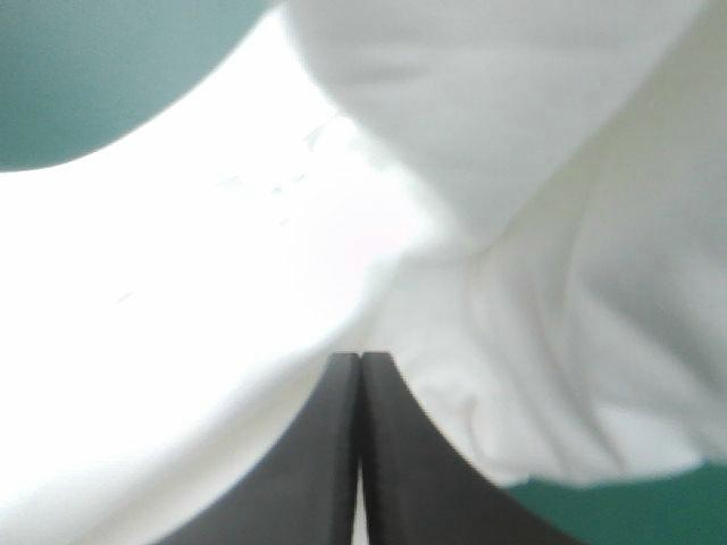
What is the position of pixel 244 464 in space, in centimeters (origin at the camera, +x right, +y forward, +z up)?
(-3.5, 17.2, -6.7)

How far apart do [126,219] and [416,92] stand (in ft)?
0.318

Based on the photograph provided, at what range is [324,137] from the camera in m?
0.175

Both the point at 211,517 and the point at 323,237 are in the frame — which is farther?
the point at 323,237

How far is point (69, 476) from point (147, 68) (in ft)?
0.396

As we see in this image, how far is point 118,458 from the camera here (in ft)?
0.549

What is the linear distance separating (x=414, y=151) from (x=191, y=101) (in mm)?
69

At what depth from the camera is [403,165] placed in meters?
0.178

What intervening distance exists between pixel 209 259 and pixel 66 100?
6.0 cm

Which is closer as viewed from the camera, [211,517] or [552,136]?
[211,517]

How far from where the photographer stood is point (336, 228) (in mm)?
175

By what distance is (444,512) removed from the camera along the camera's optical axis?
0.064 meters

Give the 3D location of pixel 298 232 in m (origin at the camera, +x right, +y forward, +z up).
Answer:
(-0.019, 0.174, 0.004)

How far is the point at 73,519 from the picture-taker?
6.54 inches

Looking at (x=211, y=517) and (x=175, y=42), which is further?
(x=175, y=42)

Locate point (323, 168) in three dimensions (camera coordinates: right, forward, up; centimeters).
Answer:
(-1.1, 17.5, 2.4)

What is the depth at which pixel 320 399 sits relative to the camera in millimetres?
94

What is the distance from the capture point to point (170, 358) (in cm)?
16.9

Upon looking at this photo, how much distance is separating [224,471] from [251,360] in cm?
3.5

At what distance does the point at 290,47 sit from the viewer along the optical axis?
172mm
